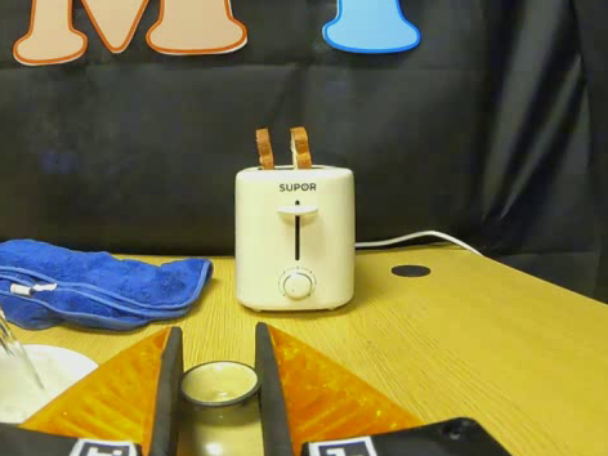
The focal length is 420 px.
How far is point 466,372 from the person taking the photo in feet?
1.026

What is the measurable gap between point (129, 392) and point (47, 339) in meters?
0.311

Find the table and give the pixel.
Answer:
[558,362]

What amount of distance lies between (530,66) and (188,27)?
616 millimetres

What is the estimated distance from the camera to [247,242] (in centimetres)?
45.3

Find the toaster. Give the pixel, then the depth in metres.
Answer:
(295, 237), 0.436 metres

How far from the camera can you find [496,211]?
723mm

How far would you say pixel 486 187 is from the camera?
71.5 cm

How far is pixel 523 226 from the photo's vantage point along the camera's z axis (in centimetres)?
72.5

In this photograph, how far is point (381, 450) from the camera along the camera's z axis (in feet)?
0.244

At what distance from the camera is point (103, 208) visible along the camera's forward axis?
0.653 m

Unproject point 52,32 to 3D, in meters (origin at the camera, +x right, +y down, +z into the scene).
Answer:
(-0.414, -0.359, 0.522)

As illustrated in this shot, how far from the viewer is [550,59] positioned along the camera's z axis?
2.004 feet

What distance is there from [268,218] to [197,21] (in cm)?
41.4

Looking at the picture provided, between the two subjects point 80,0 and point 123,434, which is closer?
point 123,434

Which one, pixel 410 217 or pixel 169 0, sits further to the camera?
pixel 410 217

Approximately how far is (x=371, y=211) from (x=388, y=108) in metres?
0.201

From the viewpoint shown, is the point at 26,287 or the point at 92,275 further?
the point at 92,275

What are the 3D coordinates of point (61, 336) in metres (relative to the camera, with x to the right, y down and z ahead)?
(-0.227, 0.133, 0.346)
